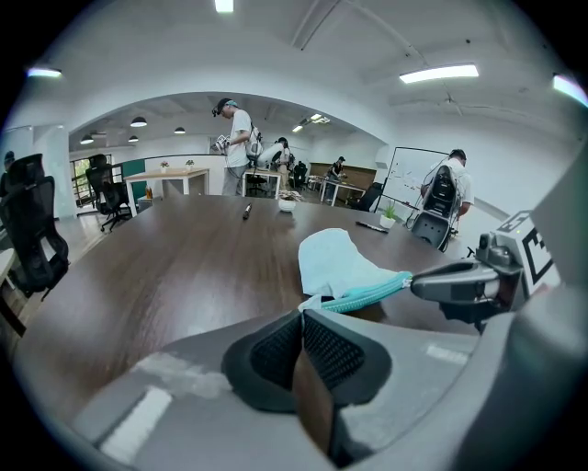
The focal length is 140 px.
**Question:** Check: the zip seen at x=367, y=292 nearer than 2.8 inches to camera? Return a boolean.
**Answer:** false

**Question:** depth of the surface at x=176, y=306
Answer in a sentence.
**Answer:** The surface at x=176, y=306 sits about 5.1 inches away.

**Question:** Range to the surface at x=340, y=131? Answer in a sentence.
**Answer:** I'd say 157.1 inches.

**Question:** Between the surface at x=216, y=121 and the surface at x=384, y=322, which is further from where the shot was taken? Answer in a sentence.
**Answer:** I'd go with the surface at x=216, y=121.

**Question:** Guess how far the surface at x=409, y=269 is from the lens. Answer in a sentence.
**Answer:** That's 11.6 inches.

